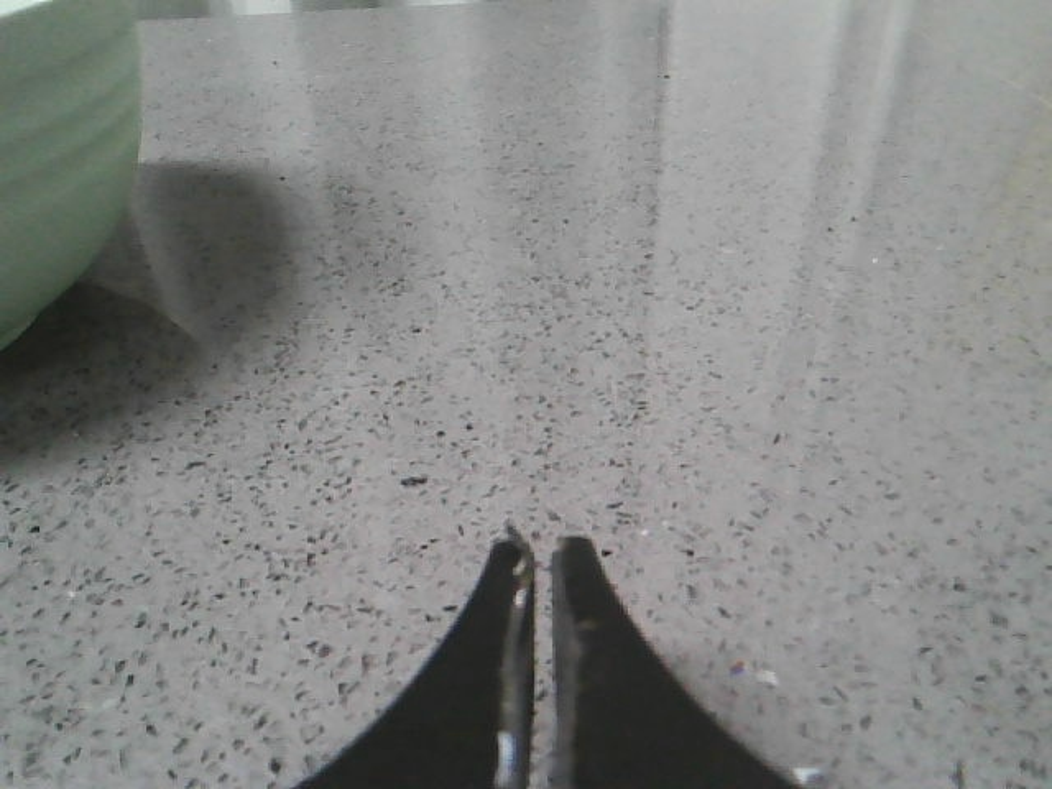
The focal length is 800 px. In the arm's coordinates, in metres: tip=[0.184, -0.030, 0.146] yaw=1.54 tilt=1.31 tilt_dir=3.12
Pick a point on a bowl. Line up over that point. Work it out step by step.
Bowl: pixel (58, 148)
Where the gripper would land: (551, 736)
Gap right in the picture ≈ -0.106 m
Gap up in the picture ≈ 0.110 m
Picture right, in the arm's axes = (cos(yaw), sin(yaw)) = (cos(1.54), sin(1.54)) = (0.031, 1.000)
Picture up, in the arm's axes = (-sin(yaw), cos(yaw)) = (-1.000, 0.031)
Move = gap right × picture right + gap up × picture up = -0.106 × (0.031, 1.000) + 0.110 × (-1.000, 0.031) = (-0.113, -0.103) m
New position = tip + move = (0.184, -0.030) + (-0.113, -0.103) = (0.071, -0.133) m
Distance to move = √((-0.113)² + (-0.103)²) = 0.153 m
Lined up before the move (within 0.02 m)? 0.153 ≥ 0.02, so no
